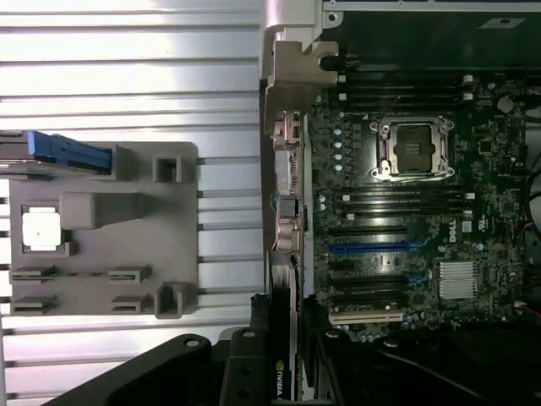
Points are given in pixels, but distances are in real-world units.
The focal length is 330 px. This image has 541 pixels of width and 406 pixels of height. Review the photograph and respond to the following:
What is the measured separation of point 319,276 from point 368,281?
60 millimetres

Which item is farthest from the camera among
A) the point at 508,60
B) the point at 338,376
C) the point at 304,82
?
the point at 508,60

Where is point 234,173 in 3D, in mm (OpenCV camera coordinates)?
(-43, -40, 406)

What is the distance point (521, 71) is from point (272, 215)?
345 millimetres

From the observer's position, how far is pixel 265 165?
390 mm

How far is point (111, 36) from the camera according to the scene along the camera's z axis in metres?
0.394

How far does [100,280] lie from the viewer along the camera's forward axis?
1.270 feet

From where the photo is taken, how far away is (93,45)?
0.394 m

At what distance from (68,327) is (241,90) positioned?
359mm

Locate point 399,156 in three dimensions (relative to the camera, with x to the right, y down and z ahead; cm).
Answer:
(15.3, -6.0, 39.2)

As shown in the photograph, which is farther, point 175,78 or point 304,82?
point 175,78

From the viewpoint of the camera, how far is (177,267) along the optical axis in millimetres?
402

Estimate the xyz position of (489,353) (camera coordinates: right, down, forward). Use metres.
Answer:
(0.221, 0.147, 0.330)

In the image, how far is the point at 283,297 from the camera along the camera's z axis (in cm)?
14.3

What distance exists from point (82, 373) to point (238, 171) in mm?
316

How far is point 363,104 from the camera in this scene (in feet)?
1.275

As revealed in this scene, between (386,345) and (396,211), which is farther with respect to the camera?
(396,211)

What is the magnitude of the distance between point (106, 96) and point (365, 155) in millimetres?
317

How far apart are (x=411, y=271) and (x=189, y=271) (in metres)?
0.268

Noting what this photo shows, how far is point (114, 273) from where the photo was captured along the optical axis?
0.375 meters

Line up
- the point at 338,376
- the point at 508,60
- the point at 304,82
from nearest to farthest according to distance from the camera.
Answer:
the point at 338,376 < the point at 304,82 < the point at 508,60

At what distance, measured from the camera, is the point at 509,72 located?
1.300 feet

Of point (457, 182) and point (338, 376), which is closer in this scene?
point (338, 376)
